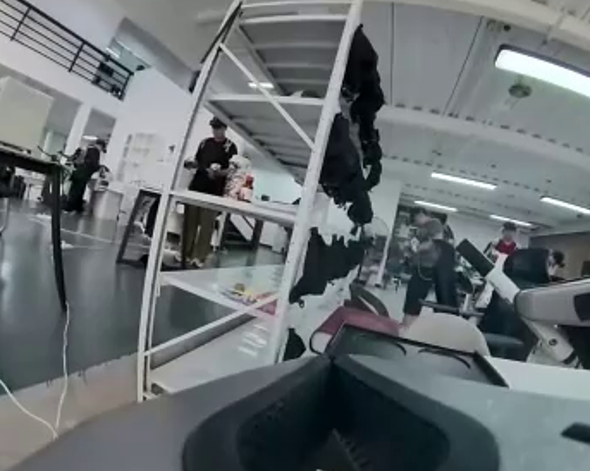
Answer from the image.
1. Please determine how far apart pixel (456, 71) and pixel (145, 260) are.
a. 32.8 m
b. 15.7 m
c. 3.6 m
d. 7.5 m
c.
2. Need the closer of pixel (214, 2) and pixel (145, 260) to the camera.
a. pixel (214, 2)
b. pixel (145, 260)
b.
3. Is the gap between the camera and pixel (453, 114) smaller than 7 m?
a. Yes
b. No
a.
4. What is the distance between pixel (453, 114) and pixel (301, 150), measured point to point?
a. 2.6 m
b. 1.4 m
a.
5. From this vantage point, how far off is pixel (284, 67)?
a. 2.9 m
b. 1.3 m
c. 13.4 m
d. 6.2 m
b.
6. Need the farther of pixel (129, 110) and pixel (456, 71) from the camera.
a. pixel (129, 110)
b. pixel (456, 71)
a.
